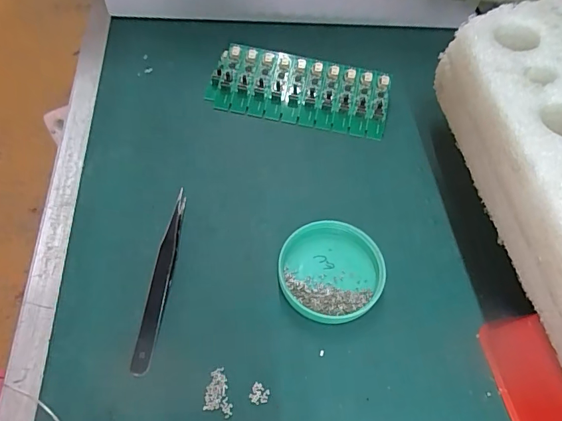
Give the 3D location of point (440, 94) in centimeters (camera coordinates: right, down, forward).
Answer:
(12.0, -8.7, 32.4)

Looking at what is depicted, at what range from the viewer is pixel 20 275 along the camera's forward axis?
106.6cm

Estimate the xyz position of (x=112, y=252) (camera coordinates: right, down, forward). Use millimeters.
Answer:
(-107, 27, 275)

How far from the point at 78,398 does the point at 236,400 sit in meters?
0.081

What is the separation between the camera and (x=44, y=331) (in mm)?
245

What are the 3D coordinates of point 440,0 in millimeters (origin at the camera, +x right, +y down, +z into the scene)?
(143, -189, 389)

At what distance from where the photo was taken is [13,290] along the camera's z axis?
1.024 m

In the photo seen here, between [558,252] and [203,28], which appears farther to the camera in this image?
[203,28]

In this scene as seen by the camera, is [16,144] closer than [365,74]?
No

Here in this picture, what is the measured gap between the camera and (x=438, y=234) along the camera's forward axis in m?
0.298

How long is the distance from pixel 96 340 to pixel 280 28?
32.5 centimetres

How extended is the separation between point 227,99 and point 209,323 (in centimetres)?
18.6

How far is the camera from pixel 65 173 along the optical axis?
307 millimetres

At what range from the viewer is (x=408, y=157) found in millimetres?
333

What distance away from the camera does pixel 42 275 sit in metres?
0.264

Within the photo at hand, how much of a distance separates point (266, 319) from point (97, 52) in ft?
0.857

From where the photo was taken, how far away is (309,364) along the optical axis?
0.795 ft

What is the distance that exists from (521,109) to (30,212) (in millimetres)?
1248

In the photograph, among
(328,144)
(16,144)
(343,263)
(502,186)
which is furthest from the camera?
(16,144)

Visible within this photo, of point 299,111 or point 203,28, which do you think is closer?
point 299,111

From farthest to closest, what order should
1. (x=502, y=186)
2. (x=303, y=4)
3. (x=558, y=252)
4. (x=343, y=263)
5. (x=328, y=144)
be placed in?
(x=303, y=4) → (x=328, y=144) → (x=343, y=263) → (x=502, y=186) → (x=558, y=252)

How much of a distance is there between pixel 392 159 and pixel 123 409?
0.809 feet

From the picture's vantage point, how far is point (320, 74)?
1.158 feet
